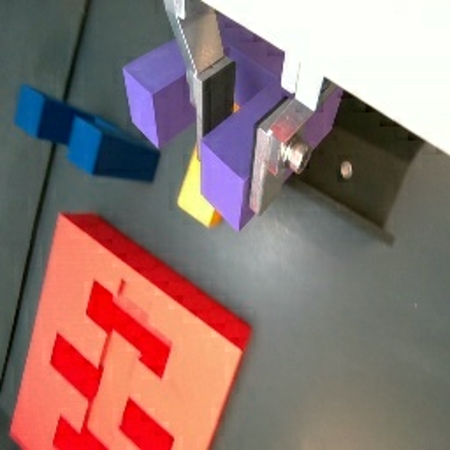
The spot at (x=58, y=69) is 0.7 in above the tabletop.
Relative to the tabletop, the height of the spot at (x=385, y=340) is 0.0 in.
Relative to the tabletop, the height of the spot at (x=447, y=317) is 0.0 in.
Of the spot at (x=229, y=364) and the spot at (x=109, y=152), the spot at (x=109, y=152) is higher.
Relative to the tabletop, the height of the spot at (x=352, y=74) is 8.5 in.
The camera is 11.6 in above the tabletop.
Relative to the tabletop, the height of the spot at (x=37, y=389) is 2.1 in.
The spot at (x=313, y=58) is 8.4 in above the tabletop.
